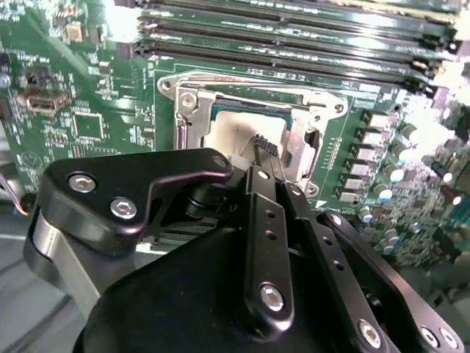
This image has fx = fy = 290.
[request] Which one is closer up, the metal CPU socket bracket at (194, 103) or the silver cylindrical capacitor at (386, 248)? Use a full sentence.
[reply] Of the metal CPU socket bracket at (194, 103) and the silver cylindrical capacitor at (386, 248), the camera is closer to the metal CPU socket bracket.
